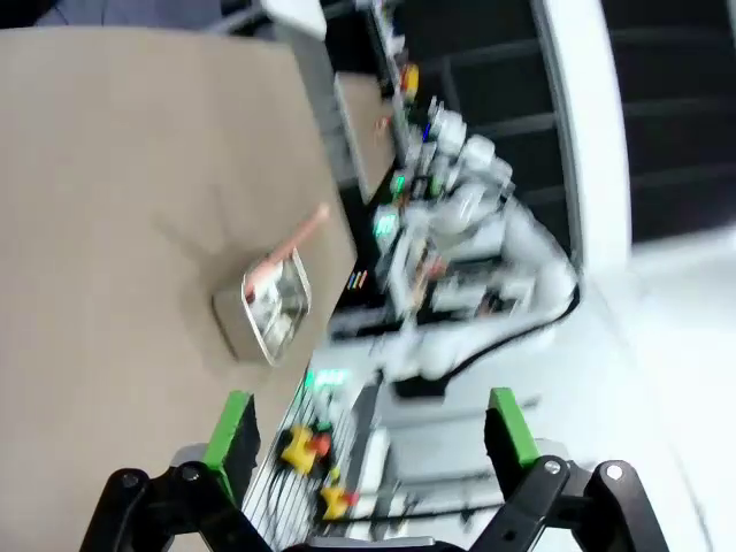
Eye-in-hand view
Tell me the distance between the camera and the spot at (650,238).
Roughly 4.33m from the viewpoint.
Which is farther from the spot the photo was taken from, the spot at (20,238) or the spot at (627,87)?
The spot at (627,87).
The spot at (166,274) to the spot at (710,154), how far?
5.60m or so.
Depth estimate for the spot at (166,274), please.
0.43m or so.
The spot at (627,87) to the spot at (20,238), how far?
I'd say 4.94m.
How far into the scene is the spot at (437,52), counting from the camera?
It's about 3.89m away.
